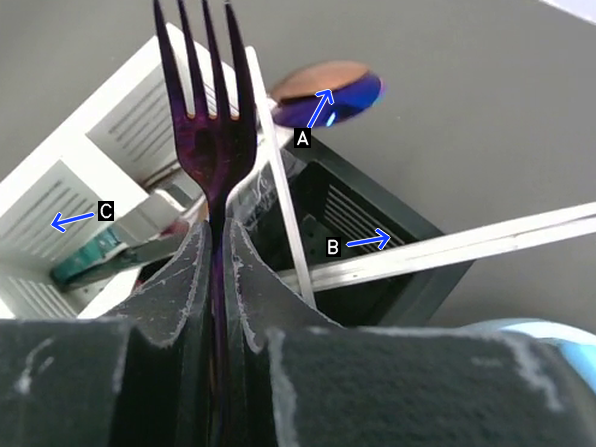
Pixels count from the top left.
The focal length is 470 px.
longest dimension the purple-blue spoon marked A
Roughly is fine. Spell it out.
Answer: Five centimetres
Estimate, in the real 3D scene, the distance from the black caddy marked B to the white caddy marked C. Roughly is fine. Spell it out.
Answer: Twenty centimetres
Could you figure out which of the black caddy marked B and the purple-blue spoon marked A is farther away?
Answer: The black caddy
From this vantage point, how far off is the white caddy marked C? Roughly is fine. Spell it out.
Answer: Twenty-nine centimetres
